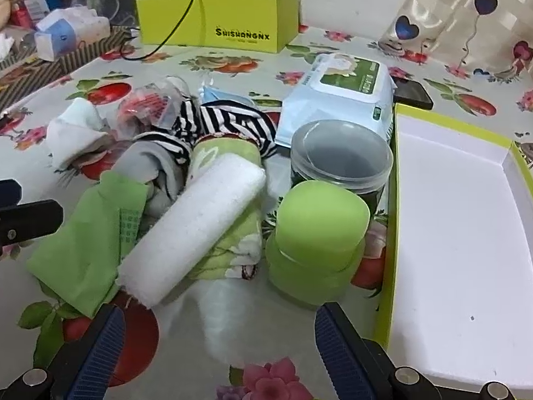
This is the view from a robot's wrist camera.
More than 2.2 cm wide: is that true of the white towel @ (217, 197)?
yes
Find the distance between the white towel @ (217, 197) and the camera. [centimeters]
18.6 cm
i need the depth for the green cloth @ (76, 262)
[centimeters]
22.6 cm
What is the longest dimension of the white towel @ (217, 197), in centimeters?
9.8 cm
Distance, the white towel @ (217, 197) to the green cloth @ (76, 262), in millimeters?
116 mm
